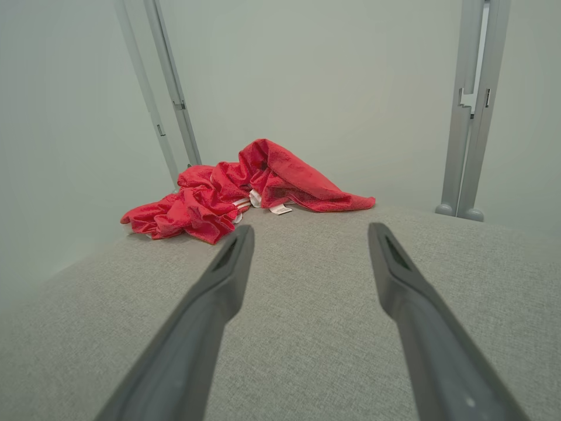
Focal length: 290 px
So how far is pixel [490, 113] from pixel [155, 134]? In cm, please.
approximately 89.3 centimetres
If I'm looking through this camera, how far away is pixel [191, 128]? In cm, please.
approximately 118.8 centimetres
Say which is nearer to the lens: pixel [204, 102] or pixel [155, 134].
pixel [155, 134]
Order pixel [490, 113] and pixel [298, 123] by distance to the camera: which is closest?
pixel [490, 113]
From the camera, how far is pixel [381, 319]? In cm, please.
approximately 24.7 centimetres
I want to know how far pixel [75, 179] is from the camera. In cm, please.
approximately 78.4 centimetres
